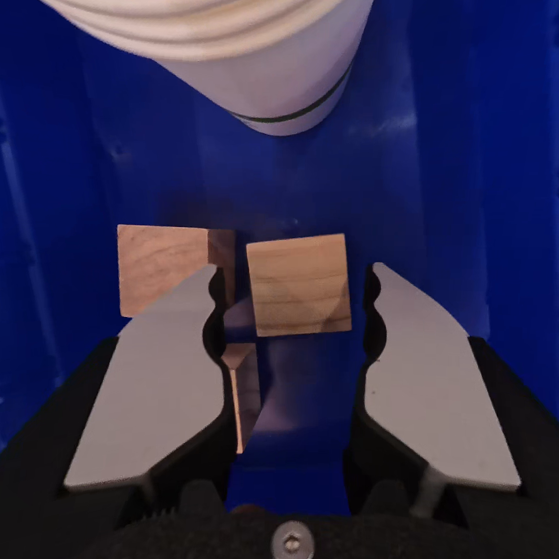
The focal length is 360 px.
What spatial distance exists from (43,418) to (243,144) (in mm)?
144

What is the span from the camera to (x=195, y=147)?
0.597 ft

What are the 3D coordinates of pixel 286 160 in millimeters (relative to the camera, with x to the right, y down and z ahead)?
(4, -57, 177)

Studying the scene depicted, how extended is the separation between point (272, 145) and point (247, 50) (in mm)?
109

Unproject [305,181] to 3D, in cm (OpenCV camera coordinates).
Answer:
(1.4, -4.7, 17.6)

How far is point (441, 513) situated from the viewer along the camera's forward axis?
0.061 metres

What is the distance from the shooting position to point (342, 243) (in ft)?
0.459

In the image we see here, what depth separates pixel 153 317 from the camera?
0.099m

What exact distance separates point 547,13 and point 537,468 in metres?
0.136

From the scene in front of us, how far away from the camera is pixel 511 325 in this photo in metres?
0.150

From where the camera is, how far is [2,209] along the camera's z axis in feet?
0.457

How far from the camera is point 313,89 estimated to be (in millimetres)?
118

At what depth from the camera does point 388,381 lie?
0.251 feet

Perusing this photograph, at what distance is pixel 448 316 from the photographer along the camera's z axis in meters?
0.096

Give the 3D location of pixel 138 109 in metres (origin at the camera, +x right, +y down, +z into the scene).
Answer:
(-0.067, -0.083, 0.184)
